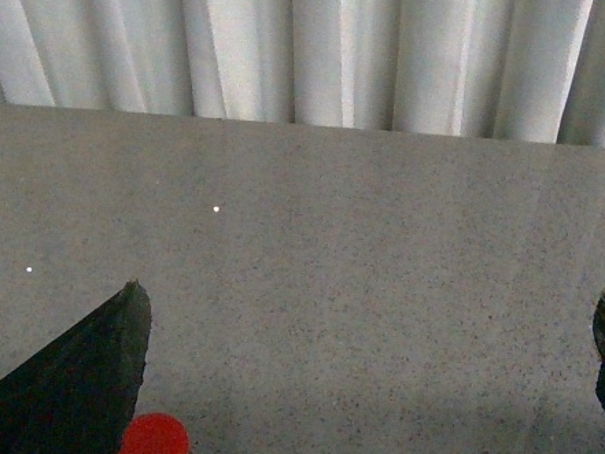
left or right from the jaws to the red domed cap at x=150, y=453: left
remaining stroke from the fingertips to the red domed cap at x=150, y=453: 7 centimetres
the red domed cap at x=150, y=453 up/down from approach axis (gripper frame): down: 14 centimetres
